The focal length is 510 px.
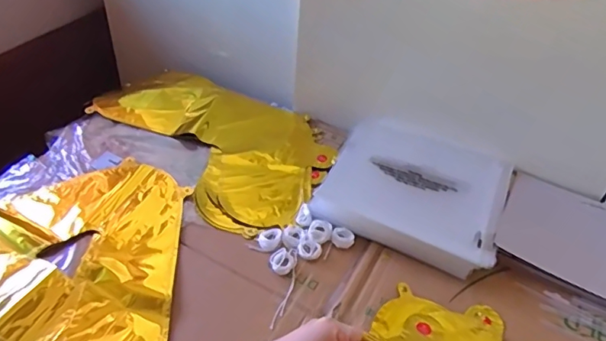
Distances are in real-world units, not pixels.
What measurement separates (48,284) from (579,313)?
0.594 meters

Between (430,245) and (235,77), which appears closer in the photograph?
(430,245)

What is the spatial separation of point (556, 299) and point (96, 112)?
0.692 m

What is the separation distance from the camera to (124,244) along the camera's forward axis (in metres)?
0.593

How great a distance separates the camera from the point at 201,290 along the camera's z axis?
56.5 cm

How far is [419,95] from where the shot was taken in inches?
29.68

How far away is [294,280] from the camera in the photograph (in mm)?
584

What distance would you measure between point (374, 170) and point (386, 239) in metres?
0.112

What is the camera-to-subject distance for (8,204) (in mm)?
643

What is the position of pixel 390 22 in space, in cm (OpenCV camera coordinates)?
(11.9, -20.5, 71.8)

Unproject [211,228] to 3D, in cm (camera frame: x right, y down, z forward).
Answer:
(-11.9, 7.4, 63.9)

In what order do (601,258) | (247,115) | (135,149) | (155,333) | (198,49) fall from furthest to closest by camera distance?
(198,49) → (247,115) → (135,149) → (601,258) → (155,333)

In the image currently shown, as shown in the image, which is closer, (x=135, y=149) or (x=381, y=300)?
(x=381, y=300)

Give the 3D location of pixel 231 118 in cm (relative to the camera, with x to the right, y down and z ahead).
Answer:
(-11.7, -8.3, 81.0)

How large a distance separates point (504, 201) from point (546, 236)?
0.064 meters

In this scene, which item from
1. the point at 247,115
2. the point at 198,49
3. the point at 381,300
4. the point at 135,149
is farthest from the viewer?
the point at 198,49

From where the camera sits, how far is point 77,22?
111.0 centimetres

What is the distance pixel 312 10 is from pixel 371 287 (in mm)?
397

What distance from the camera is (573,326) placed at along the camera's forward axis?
22.67 inches

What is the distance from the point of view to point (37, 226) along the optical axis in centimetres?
60.8

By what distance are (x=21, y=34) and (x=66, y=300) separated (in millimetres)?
877

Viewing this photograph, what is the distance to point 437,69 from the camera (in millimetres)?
725

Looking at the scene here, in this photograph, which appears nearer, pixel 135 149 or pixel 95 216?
pixel 95 216
